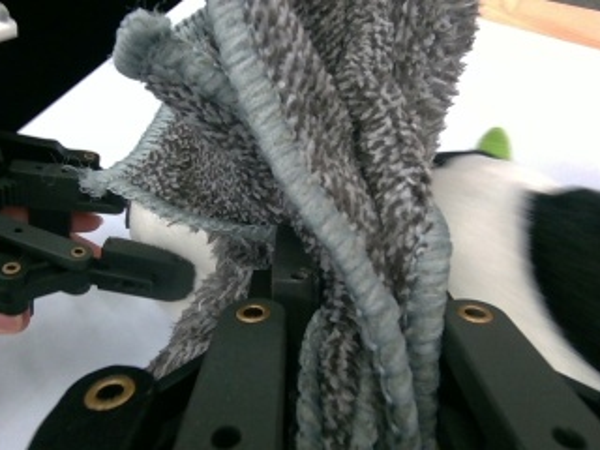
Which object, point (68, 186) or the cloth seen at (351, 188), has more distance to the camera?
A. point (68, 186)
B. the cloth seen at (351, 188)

A. point (68, 186)

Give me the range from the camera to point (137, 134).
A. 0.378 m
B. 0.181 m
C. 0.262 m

A. 0.378 m

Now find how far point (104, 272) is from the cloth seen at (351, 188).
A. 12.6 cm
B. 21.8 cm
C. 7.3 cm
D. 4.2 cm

A. 12.6 cm

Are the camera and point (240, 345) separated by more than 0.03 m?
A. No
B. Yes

B. Yes

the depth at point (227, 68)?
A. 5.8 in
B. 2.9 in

B. 2.9 in

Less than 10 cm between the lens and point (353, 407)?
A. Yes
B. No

A. Yes

